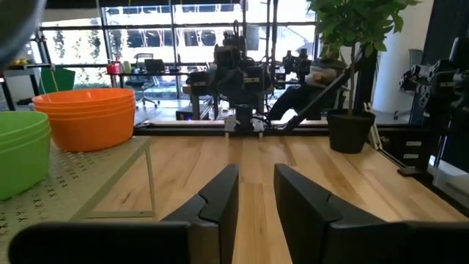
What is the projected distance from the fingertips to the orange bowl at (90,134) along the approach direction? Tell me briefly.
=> Around 17.2 cm to go.
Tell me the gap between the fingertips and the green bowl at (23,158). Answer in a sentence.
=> I estimate 21.3 cm.
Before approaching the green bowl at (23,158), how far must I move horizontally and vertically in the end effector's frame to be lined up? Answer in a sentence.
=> Aligning the claw with the green bowl at (23,158) in the tool frame takes 19.3 cm to the left and 3.3 cm down.
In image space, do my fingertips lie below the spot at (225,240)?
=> No.
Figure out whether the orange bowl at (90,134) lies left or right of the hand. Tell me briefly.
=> Left, as far as I can tell.
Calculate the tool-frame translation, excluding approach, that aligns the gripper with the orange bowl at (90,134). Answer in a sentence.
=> Shift 18.8 cm to the left and 4.3 cm down.
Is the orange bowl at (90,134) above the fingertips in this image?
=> Yes.
